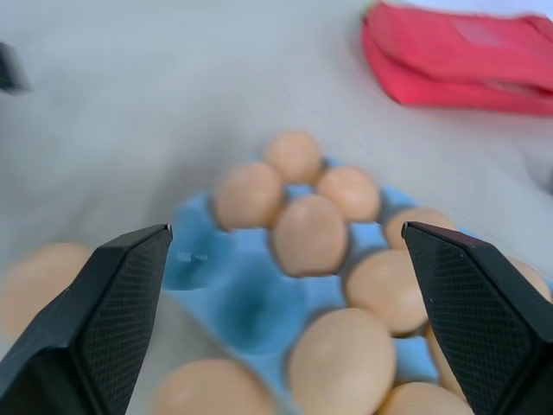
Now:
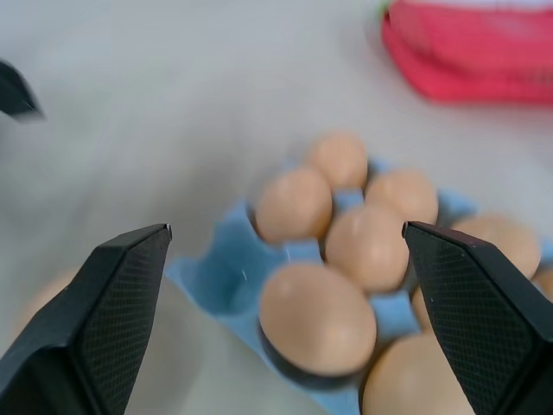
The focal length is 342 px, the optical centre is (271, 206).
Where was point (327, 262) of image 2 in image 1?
[274, 247]
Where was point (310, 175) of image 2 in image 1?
[266, 169]
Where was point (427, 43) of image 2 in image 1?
[397, 48]
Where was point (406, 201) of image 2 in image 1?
[350, 195]
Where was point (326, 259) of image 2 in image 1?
[274, 245]
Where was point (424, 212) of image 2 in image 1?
[366, 205]
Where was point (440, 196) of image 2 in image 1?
[382, 192]
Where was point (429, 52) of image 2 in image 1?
[399, 57]
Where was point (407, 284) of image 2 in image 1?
[344, 270]
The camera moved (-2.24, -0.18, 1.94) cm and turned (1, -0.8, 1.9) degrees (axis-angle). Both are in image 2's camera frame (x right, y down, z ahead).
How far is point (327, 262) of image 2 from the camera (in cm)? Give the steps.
Match in image 1: (274, 247)
Lens distortion: small
Without the rotation = (274, 247) rotated by (-1, 0.8, -1.9) degrees = (280, 253)
Disparity in x = 280 − 327 = -47 px
Pixels from centre = 280 − 271 = 9 px
Depth = (focal length × move right − pixels from centre × move ahead) ÷ disparity = (342 × (-2.24) − 9 × 1.94) ÷ (-47) = (-766.08 − 17.46) ÷ (-47) = -783.54 ÷ (-47) = 16.7 cm
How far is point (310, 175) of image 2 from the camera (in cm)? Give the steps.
Match in image 1: (266, 169)
Lens distortion: small
Without the rotation = (266, 169) rotated by (-1, 0.8, -1.9) degrees = (270, 175)
Disparity in x = 270 − 310 = -40 px
Pixels from centre = 270 − 271 = -1 px
Depth = (focal length × move right − pixels from centre × move ahead) ÷ disparity = (342 × (-2.24) − (-1) × 1.94) ÷ (-40) = (-766.08 − (-1.94)) ÷ (-40) = -764.14 ÷ (-40) = 19.1 cm
